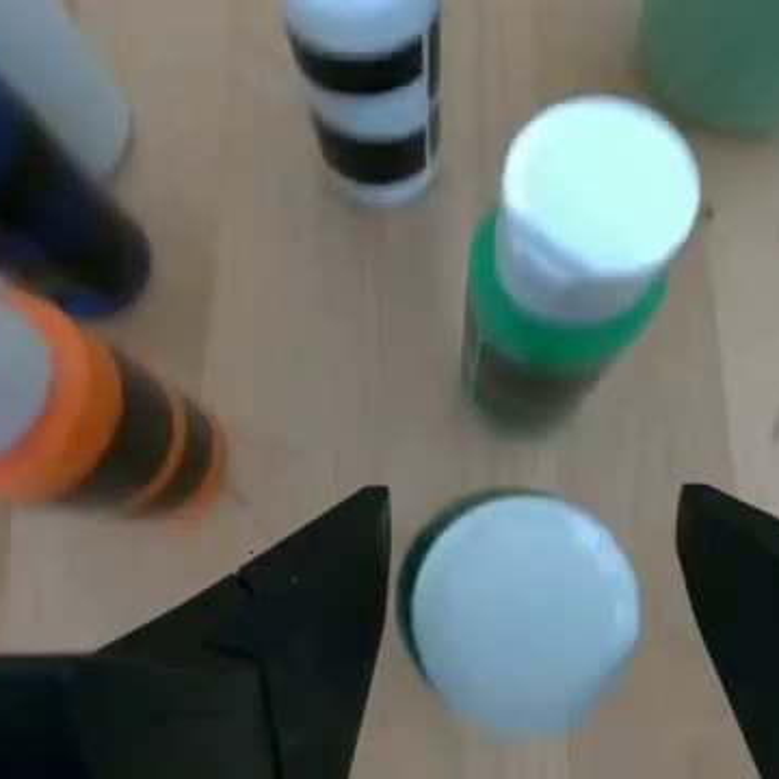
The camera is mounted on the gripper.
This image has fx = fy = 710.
Prompt: To slide the orange bottle located at [7, 390] away from the centre of the photo, which side of it should I push, right or left?
Response: Right.

Prompt: Knock the green bottle located at [559, 258] into the orange bottle located at [7, 390]: which way does the orange bottle located at [7, 390] go on camera, left or right?
Response: Left.

Prompt: Say the green bottle located at [559, 258] is blown rightward. Does it drift toward the middle or the edge of the image?
Response: The edge.

